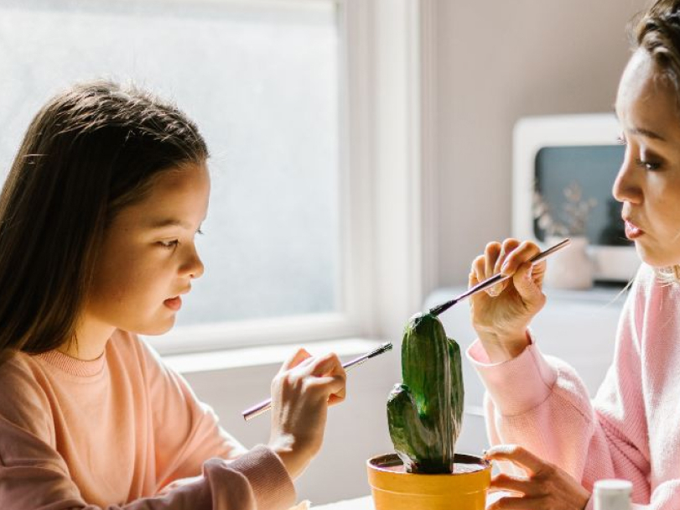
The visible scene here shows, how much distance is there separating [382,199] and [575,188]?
17.1 inches

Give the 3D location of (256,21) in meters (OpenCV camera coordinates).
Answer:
(-0.16, -0.46, 2.68)

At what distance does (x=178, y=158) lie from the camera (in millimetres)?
1323

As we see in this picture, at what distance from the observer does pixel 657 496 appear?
116cm

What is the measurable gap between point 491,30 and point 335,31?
331mm

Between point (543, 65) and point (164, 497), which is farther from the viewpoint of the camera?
point (543, 65)

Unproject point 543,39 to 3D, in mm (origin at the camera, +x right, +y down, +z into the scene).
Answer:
(446, -470, 2901)

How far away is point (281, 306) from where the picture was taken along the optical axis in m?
2.74

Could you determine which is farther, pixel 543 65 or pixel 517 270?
pixel 543 65

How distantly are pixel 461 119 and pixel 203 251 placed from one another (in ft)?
2.00

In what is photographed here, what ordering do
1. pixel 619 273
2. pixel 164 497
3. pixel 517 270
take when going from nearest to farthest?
pixel 164 497 < pixel 517 270 < pixel 619 273

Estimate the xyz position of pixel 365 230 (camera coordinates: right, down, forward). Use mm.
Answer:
(57, -52, 2834)

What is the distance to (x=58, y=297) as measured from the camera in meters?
1.28

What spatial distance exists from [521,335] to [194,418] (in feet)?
1.29

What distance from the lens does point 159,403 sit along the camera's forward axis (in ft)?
4.85

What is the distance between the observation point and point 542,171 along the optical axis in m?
2.67

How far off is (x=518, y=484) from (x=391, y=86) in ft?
5.41

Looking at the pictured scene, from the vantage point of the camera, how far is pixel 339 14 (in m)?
2.80

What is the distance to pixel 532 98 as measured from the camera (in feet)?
9.50

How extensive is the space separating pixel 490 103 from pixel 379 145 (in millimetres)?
256

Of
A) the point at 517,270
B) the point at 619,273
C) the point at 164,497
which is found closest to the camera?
the point at 164,497

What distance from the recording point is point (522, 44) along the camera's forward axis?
287 centimetres

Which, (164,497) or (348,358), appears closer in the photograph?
(164,497)
